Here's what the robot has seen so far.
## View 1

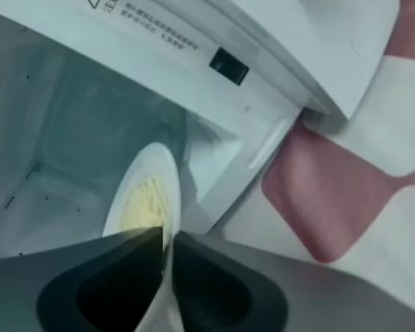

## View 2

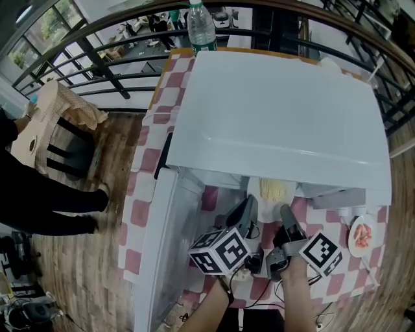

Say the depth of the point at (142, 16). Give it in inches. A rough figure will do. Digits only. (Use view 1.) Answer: 3
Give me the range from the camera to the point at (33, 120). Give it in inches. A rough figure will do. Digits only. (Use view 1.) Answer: 10
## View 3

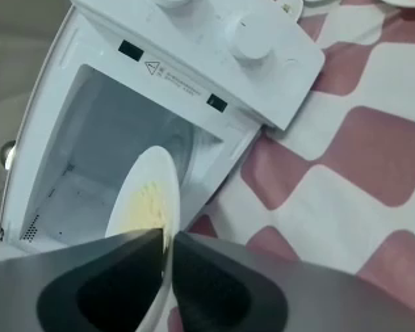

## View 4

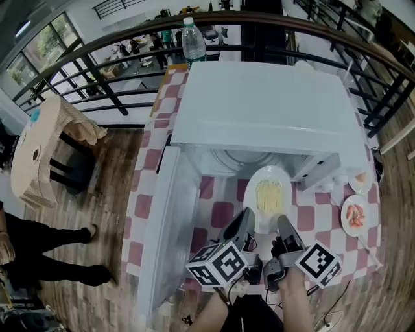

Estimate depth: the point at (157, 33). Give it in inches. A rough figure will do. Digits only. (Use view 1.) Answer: 3
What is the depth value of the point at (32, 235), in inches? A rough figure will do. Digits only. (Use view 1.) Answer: 9
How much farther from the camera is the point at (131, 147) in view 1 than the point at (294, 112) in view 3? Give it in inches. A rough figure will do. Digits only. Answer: 7
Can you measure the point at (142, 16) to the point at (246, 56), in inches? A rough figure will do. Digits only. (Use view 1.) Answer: 2
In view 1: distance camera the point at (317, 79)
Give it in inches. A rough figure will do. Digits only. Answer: 3
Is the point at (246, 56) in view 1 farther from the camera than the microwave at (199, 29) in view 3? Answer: No
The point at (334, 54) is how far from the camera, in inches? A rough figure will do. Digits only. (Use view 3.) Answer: 7
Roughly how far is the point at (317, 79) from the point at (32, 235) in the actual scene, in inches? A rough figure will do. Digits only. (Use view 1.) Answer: 15
